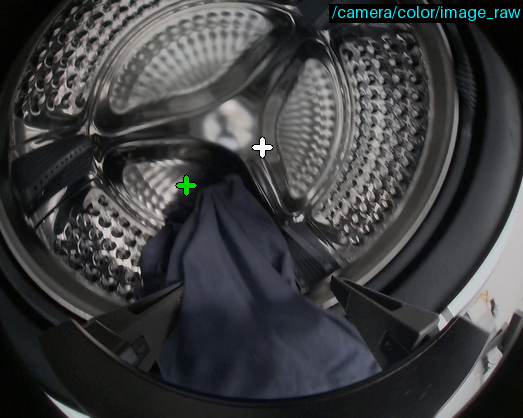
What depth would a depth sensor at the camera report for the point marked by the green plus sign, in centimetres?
About 23.2cm.
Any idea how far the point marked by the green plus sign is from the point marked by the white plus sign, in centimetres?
That's roughly 14.8cm.
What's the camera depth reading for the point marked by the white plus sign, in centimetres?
About 21.3cm.
